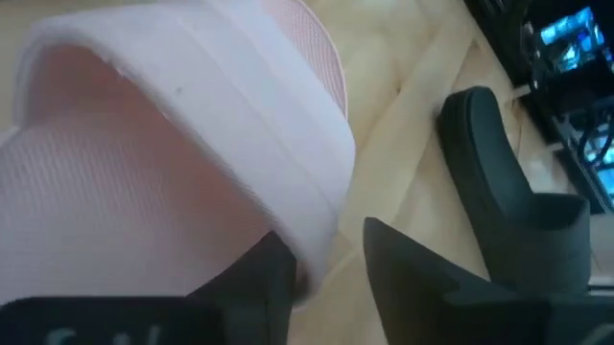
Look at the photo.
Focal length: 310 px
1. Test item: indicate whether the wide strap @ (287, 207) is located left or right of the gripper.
left
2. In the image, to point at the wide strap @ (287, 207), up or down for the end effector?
up
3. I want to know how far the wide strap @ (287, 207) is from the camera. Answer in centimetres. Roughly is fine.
9
